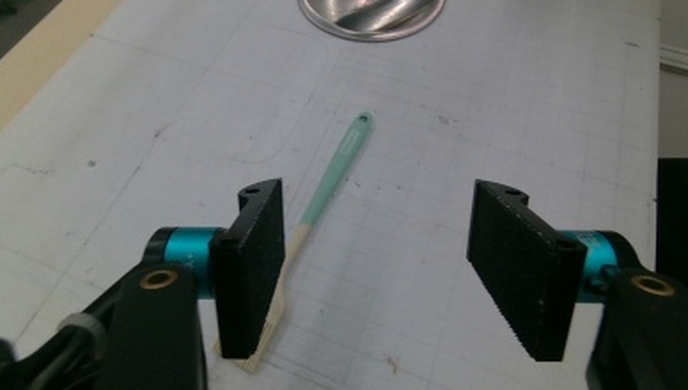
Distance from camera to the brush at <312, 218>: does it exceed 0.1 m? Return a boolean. True
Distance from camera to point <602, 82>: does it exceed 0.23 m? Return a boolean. True
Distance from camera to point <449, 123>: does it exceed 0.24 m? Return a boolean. True
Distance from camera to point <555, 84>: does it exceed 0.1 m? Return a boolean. True
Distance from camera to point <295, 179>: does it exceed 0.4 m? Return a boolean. False
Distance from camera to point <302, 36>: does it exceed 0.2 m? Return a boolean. True
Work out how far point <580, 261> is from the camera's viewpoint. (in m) 0.073
